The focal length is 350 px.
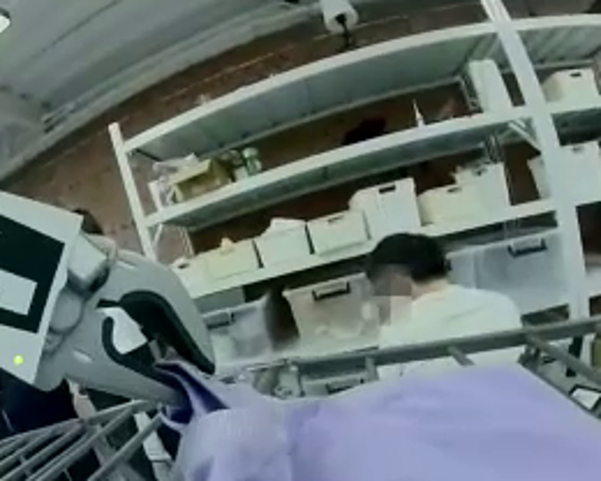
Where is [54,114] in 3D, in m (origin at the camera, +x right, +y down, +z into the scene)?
(-1.808, -1.091, 2.316)

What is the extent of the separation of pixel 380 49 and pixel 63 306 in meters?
1.804

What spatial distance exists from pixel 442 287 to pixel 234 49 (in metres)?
2.086

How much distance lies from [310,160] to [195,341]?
1.470m

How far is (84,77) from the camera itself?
2.399 metres

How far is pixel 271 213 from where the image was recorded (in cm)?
225.3

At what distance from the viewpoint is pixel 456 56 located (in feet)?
6.102

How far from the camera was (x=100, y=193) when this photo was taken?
7.820ft

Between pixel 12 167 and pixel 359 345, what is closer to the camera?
pixel 359 345

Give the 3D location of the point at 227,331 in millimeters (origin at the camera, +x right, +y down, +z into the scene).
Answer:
(-317, 402, 1507)

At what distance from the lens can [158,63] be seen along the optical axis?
7.388 ft

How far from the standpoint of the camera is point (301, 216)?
2.241m

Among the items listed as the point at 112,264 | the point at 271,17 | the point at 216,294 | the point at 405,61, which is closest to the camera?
the point at 112,264

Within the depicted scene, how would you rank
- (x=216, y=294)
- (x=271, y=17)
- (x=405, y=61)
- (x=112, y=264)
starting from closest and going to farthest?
(x=112, y=264)
(x=216, y=294)
(x=405, y=61)
(x=271, y=17)

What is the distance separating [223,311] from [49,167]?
214.2 cm

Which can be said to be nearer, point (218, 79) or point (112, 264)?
point (112, 264)

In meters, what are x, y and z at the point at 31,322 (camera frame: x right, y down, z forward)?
(-0.131, 0.035, 0.135)

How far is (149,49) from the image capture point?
2470 mm

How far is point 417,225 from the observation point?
1.605 m

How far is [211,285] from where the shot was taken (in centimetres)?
166.0

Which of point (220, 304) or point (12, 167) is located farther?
point (12, 167)

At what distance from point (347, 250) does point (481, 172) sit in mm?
805

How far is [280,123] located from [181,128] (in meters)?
0.676
